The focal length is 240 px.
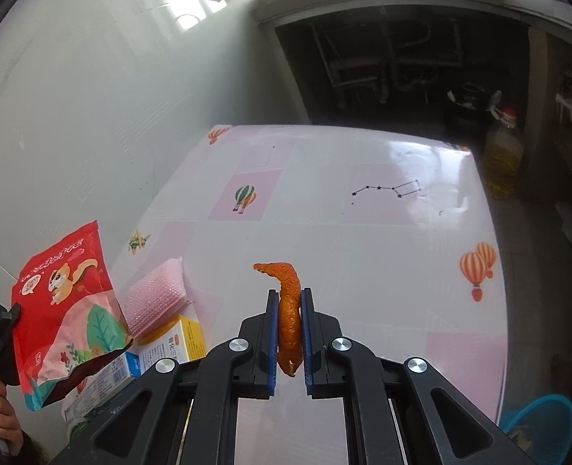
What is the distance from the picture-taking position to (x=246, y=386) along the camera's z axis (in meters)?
0.062

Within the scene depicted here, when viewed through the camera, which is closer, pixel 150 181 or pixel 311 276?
pixel 311 276

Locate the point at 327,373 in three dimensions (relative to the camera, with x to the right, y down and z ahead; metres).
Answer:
(0.013, 0.044, 0.066)

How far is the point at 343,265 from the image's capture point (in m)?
0.194

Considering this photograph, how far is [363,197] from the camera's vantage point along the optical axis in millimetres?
230

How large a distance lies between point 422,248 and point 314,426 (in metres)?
0.157

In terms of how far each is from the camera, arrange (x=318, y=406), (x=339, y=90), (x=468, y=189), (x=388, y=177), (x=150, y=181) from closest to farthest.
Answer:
(x=318, y=406), (x=468, y=189), (x=388, y=177), (x=150, y=181), (x=339, y=90)

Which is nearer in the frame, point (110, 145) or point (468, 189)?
point (468, 189)

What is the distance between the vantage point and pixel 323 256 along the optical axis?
0.207 metres

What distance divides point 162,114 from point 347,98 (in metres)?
1.079

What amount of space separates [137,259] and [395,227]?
34.8 centimetres

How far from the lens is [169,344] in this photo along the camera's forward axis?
0.620ft

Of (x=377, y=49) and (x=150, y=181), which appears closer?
(x=150, y=181)

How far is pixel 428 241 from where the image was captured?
17.4 cm

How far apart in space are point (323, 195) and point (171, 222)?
9.23 inches

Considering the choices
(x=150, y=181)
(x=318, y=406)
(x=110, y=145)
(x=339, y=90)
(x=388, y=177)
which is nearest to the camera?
(x=318, y=406)

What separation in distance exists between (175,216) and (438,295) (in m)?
0.352

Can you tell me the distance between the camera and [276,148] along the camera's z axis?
0.354 m

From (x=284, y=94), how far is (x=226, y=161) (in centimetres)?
90.3

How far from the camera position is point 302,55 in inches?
44.28

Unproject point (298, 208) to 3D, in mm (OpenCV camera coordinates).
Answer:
(13, -25, 254)

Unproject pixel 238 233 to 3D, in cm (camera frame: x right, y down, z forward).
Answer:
(-5.3, 0.1, 26.8)

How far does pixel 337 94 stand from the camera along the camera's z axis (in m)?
1.235
